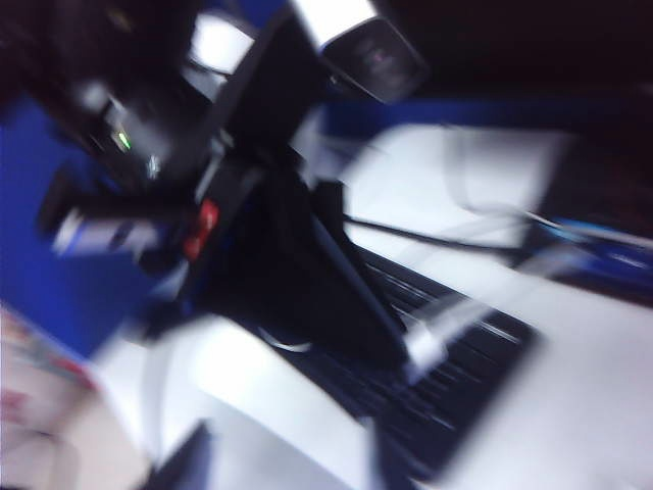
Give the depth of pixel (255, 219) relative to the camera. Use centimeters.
Somewhere near 16.4 cm.
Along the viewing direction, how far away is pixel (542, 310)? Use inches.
That's 15.6 in.
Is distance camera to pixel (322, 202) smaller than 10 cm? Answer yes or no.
no
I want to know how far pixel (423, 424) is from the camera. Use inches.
It's 14.2 in away.
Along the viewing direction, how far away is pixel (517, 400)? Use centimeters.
It's roughly 35.7 cm from the lens.
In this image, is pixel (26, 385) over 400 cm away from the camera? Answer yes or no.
no
